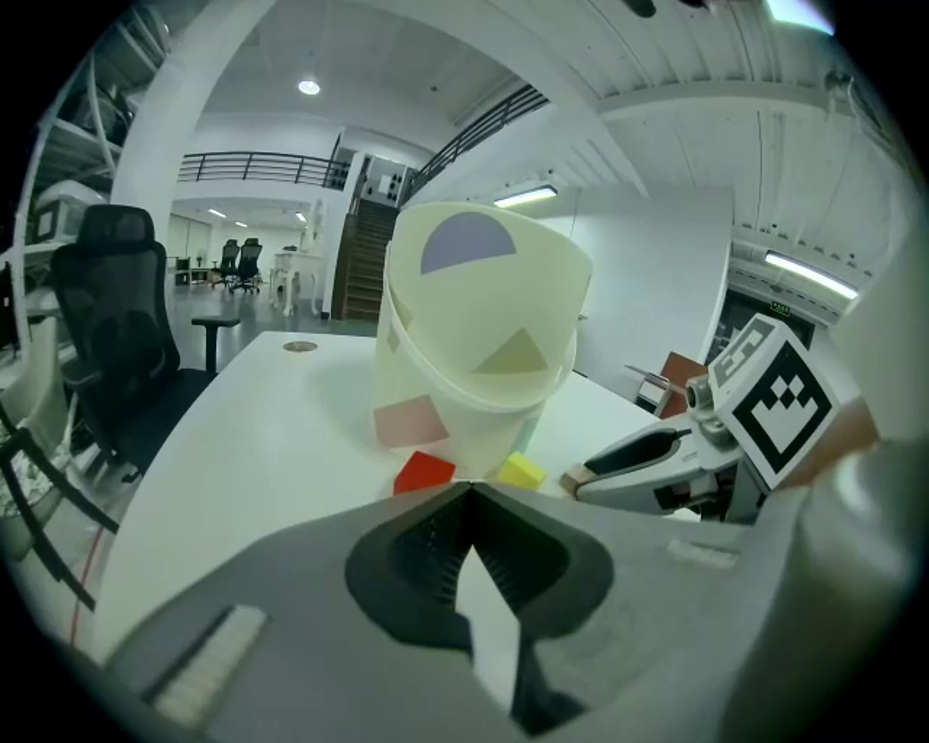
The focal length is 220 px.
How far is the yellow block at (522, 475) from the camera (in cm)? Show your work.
True size ~ 3.0 cm
Opposite edges: (504, 463), (539, 487)
Size in pixels = sqrt((539 - 504)**2 + (487 - 463)**2) = 42 px
Depth = focal length * true size / size in pixels = 220 * 3.0 / 42 = 15.7 cm
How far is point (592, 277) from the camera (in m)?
2.284
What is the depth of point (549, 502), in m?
0.080
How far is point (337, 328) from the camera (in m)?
2.041
